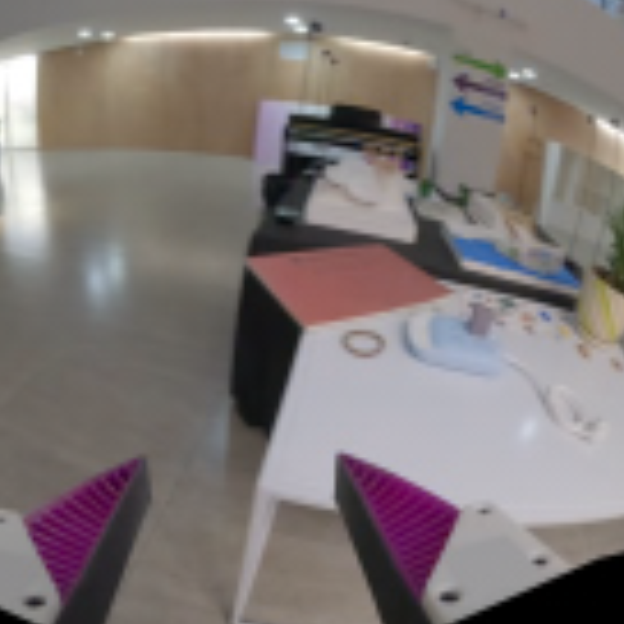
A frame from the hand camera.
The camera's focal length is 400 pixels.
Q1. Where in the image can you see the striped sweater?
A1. I can't find the striped sweater in this picture.

Q2. Find the distance between the point at column 378, row 29 and the camera. Tell me briefly.
A2. It's about 3.63 meters away.

